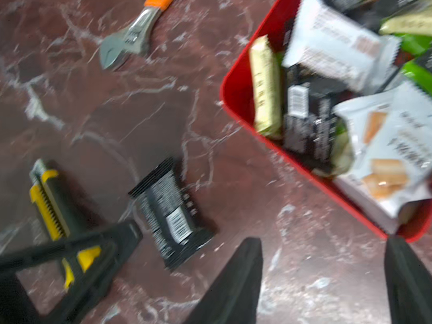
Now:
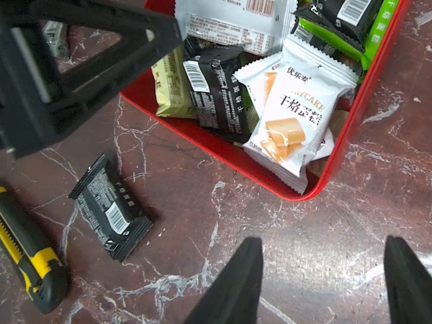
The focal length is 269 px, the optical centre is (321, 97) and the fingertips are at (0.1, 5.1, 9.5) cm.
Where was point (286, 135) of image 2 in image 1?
[389, 175]
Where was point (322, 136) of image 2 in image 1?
[421, 182]
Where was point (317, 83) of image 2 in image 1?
[429, 131]
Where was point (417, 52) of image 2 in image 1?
out of view
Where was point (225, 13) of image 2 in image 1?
[335, 48]
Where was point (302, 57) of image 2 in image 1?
[416, 104]
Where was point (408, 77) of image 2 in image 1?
out of view
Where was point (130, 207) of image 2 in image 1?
[193, 215]
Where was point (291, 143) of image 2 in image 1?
[393, 184]
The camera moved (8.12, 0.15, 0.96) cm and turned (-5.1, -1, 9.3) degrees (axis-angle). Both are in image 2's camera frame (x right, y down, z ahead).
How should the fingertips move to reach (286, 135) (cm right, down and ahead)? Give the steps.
In image 1: (389, 175)
Lens distortion: small
With the camera's turn undone = (389, 175) rotated by (5.1, 1, -9.3) degrees = (402, 138)
Parallax in x = 402 − 286 = 116 px
Pixels from centre = 402 − 321 = 81 px
Depth = (focal length × move right − pixels from centre × move ahead) / parallax = (269 × 8.12 − 81 × 0.96) / 116 = (2184.28 − 77.76) / 116 = 2106.52 / 116 = 18.2 cm
Right of the camera ≈ -2.4 cm
Down from the camera ≈ 2.4 cm
From the fingertips = (right, down, depth) − fingertips = (-2.4, 2.4, 18.2) − (0.1, 5.1, 9.5) = (-2.5, -2.7, 8.7) cm
Between the fingers? no
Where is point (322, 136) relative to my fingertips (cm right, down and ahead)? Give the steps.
In image 1: (421, 182)
Lens distortion: small
With the camera's turn undone = (421, 182) rotated by (5.1, 1, -9.3) degrees = (435, 140)
Parallax in x = 435 − 322 = 113 px
Pixels from centre = 435 − 321 = 114 px
Depth = (focal length × move right − pixels from centre × move ahead) / parallax = (269 × 8.12 − 114 × 0.96) / 113 = (2184.28 − 109.44) / 113 = 2074.84 / 113 = 18.4 cm
Right of the camera ≈ 0.1 cm
Down from the camera ≈ 2.5 cm
From the fingertips = (right, down, depth) − fingertips = (0.1, 2.5, 18.4) − (0.1, 5.1, 9.5) = (0.0, -2.6, 8.9) cm
Between the fingers? no
